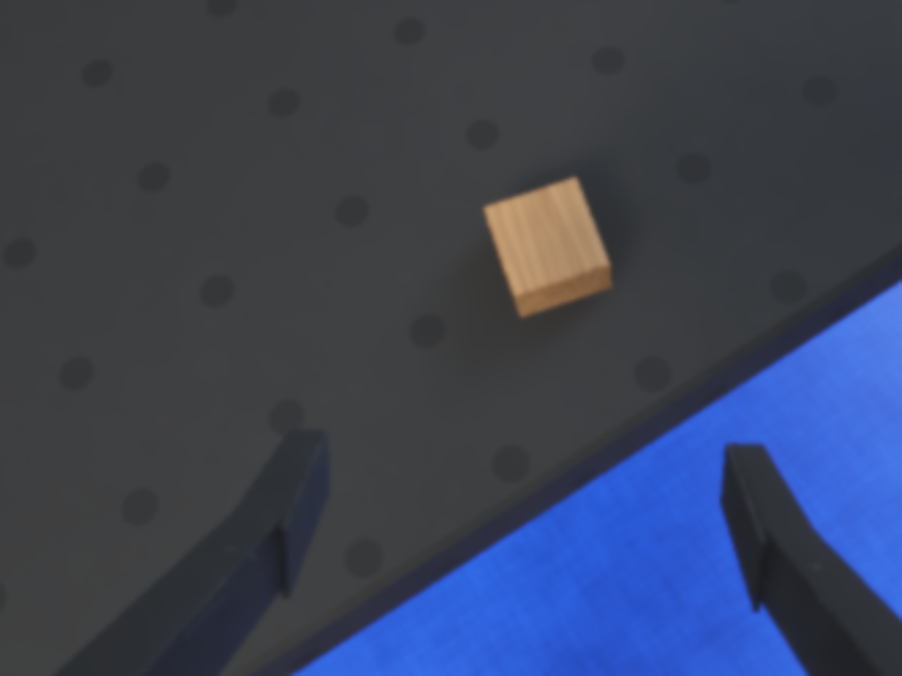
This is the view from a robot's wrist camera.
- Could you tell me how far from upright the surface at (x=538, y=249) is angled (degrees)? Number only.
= 90
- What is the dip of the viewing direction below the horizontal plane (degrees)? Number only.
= 68
